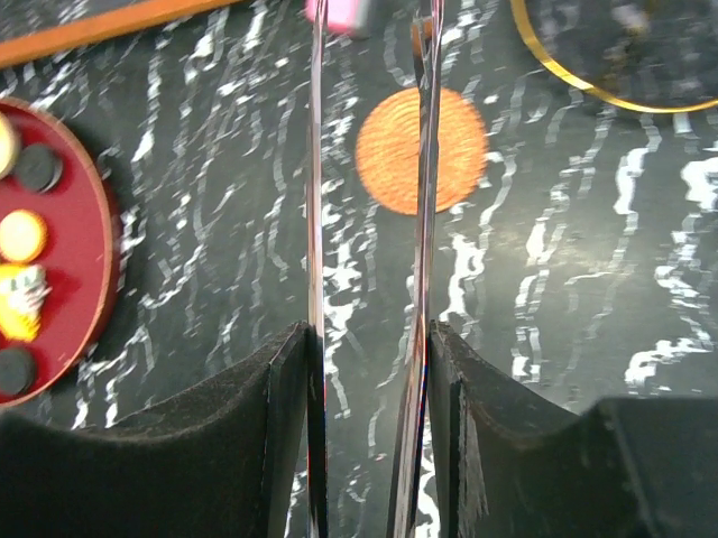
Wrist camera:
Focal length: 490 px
Depth to the point at column 332, row 463, please.
a: 32.7 in b: 4.2 in c: 16.5 in d: 8.3 in
Answer: c: 16.5 in
Measure the straight-line distance from the point at column 666, row 48 to the point at column 136, row 202.
a: 11.1 in b: 18.7 in
Answer: b: 18.7 in
i need the depth for the point at column 136, row 202
a: 18.7 in b: 31.2 in
Answer: a: 18.7 in
Give me the direct distance from the point at column 500, row 411 to the point at column 132, row 246.
a: 3.1 in b: 10.1 in c: 18.4 in d: 5.6 in
Answer: c: 18.4 in
How far does the point at column 533, row 304 lie from the point of view of this shot?
a: 7.3 in b: 14.9 in c: 1.7 in d: 3.5 in
Answer: b: 14.9 in
farther from camera: the point at column 132, row 246 or the point at column 500, row 411?
a: the point at column 500, row 411 b: the point at column 132, row 246
Answer: b: the point at column 132, row 246
